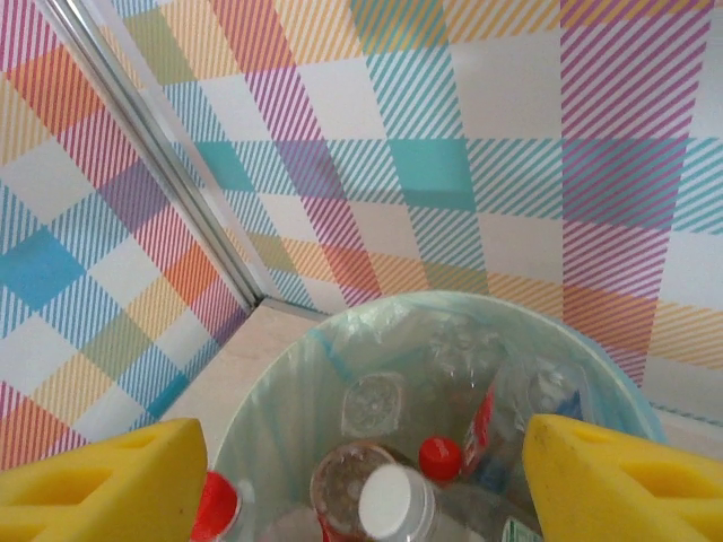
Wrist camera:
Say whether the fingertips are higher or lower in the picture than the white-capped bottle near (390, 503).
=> higher
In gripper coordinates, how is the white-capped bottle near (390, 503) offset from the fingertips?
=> 16 mm right, then 144 mm down, then 91 mm forward
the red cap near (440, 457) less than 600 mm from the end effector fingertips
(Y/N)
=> Y
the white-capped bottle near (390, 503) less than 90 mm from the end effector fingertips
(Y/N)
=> N
